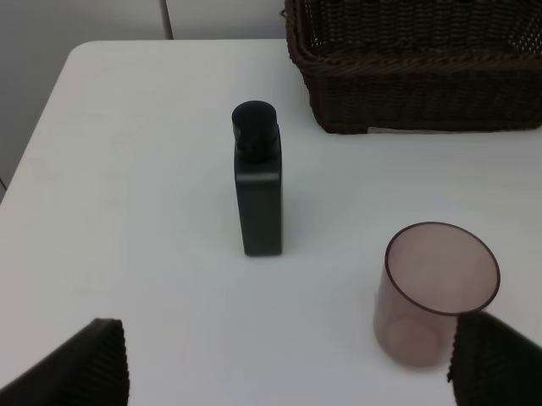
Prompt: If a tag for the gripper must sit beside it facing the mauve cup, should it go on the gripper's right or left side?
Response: right

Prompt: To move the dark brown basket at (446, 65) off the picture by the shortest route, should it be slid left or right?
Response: right

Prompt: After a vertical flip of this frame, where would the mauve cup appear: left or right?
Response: right

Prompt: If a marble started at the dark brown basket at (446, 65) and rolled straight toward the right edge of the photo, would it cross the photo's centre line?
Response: no

